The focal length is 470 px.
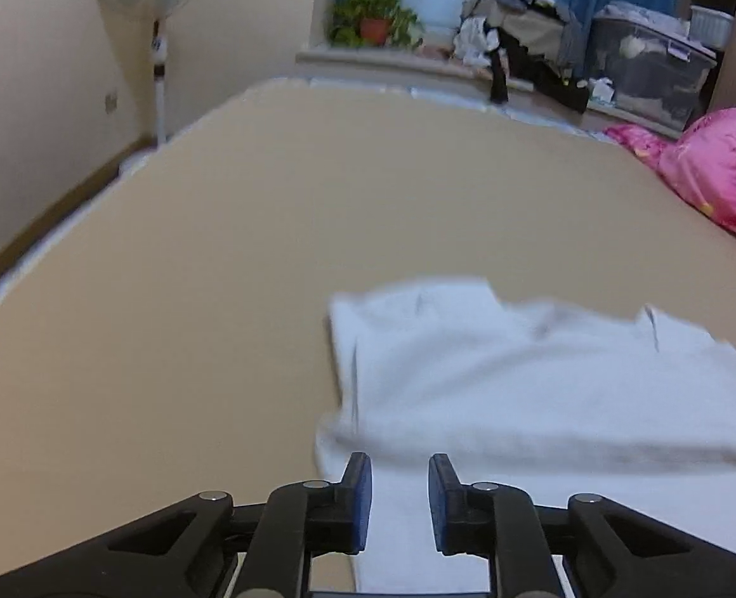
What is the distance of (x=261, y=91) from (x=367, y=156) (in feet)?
1.86

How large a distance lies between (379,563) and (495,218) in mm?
538

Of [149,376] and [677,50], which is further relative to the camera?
[677,50]

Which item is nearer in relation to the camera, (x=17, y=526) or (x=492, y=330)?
(x=17, y=526)

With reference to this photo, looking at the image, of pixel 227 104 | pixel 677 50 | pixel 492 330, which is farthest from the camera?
pixel 677 50

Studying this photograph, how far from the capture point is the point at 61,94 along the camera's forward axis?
140.9 centimetres

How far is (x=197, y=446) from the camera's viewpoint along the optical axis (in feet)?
1.00

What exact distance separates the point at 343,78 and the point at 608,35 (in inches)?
51.20

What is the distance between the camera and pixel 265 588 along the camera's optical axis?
0.202 feet

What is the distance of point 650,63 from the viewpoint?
167.0cm

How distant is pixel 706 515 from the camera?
0.28 meters

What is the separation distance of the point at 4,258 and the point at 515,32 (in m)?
2.21

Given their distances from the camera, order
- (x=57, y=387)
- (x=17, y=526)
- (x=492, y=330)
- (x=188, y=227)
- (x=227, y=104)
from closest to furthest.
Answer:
1. (x=17, y=526)
2. (x=57, y=387)
3. (x=492, y=330)
4. (x=188, y=227)
5. (x=227, y=104)

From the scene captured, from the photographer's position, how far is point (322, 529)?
93mm

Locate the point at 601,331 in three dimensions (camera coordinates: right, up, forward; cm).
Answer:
(23.1, -2.9, 43.4)

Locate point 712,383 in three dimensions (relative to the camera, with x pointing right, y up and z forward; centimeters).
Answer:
(32.8, -7.3, 36.7)

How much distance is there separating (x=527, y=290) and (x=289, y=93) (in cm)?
92.3

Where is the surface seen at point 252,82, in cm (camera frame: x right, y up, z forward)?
(-50.6, 94.0, 187.6)

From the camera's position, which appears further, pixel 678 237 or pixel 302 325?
pixel 678 237

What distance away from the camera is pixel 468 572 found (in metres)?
0.23

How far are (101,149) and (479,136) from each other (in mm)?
1562

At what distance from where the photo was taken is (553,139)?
1.17 meters

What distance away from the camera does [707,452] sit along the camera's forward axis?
12.41 inches
